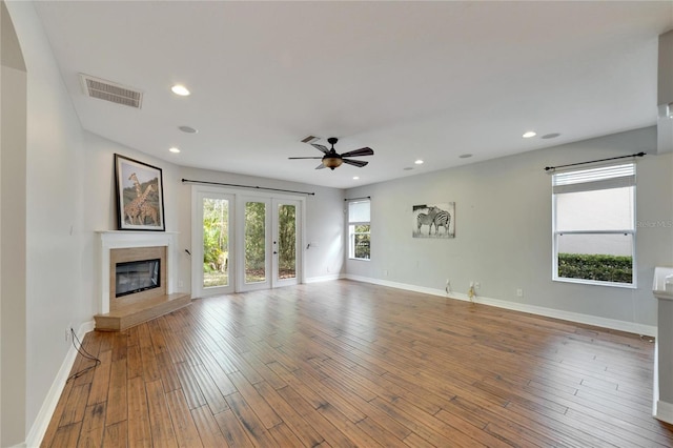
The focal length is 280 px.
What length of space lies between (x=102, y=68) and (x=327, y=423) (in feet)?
10.9

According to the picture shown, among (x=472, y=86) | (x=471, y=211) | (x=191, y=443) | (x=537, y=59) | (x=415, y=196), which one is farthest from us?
(x=415, y=196)

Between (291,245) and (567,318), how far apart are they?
567 centimetres

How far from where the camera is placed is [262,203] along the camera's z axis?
6.71 meters

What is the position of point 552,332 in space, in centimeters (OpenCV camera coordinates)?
(292, 147, 372)

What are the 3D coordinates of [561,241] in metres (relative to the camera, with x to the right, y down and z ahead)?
(3.61, 0.28, 4.43)

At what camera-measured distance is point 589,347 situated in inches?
128

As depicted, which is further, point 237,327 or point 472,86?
point 237,327

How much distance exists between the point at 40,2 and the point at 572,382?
4836mm

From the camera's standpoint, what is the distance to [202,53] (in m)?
2.08

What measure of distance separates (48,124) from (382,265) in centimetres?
649

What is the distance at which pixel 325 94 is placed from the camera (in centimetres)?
270

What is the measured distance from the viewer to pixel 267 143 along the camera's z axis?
164 inches

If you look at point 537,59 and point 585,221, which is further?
point 585,221

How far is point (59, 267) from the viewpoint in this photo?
2.45m

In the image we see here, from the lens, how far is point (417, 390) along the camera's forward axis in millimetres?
2361

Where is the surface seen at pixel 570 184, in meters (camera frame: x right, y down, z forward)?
(3.65, -0.62, 4.30)

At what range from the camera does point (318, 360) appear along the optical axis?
116 inches

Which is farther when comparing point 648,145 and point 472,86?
point 648,145

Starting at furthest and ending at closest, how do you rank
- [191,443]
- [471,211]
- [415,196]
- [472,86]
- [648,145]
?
[415,196]
[471,211]
[648,145]
[472,86]
[191,443]

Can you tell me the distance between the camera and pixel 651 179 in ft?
11.8

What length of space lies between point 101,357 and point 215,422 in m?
2.00

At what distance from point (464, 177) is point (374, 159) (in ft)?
6.46
